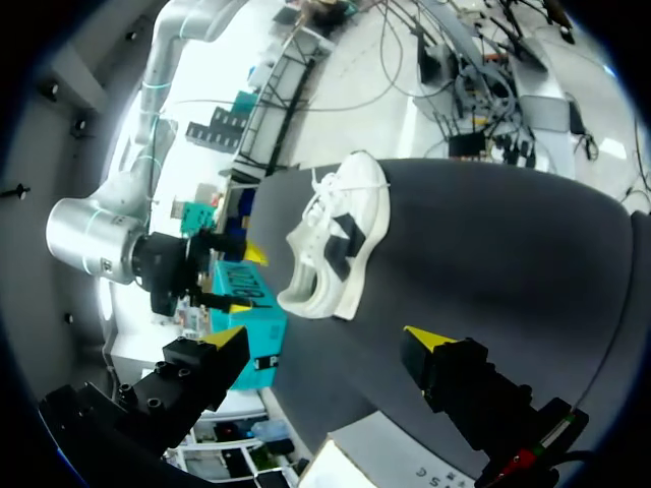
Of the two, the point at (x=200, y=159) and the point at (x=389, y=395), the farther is the point at (x=200, y=159).
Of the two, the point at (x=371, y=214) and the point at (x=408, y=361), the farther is the point at (x=371, y=214).
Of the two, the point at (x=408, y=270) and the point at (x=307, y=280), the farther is the point at (x=307, y=280).
